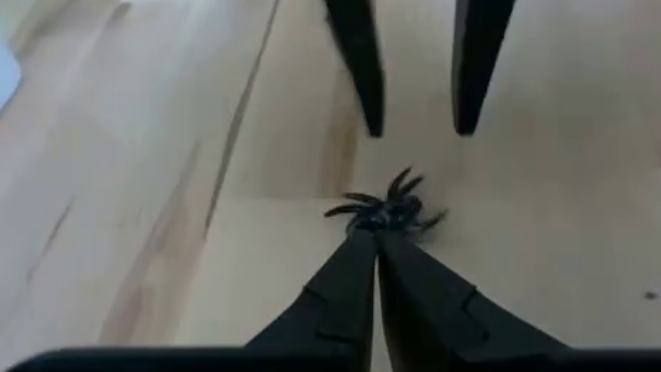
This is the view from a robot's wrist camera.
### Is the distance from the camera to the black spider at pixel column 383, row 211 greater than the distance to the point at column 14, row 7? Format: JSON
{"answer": false}

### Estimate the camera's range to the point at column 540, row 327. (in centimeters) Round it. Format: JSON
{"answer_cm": 11}

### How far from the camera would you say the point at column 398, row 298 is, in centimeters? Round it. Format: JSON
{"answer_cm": 8}

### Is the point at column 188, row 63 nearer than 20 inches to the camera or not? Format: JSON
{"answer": true}

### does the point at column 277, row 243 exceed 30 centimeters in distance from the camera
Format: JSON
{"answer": false}

